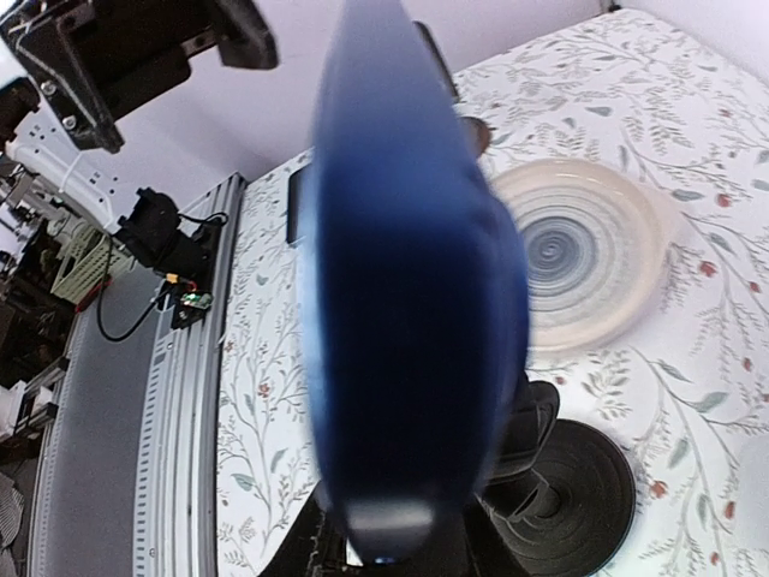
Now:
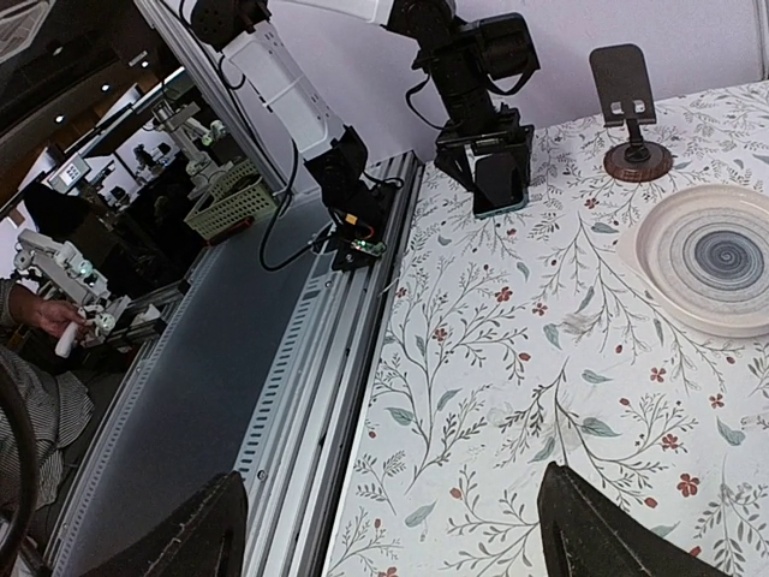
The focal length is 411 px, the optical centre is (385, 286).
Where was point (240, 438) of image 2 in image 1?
[131, 517]
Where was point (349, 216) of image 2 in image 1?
[169, 276]
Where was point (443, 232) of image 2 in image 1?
[261, 269]
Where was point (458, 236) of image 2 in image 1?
[273, 271]
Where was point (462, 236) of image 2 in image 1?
[277, 271]
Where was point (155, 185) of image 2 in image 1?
[37, 240]
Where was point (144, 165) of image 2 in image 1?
[22, 222]
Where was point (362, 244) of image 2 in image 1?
[191, 298]
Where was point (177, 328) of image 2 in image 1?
[66, 409]
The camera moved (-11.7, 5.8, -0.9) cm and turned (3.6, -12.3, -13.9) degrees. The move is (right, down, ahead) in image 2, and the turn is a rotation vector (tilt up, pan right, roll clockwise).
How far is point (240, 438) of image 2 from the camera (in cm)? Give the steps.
Same point in image 1: (131, 517)
Lens distortion: too large to triangulate
Depth by eye ≈ 43.7 cm
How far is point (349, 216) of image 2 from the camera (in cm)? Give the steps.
Same point in image 1: (169, 276)
Lens distortion: too large to triangulate
Depth by eye ≈ 55.0 cm
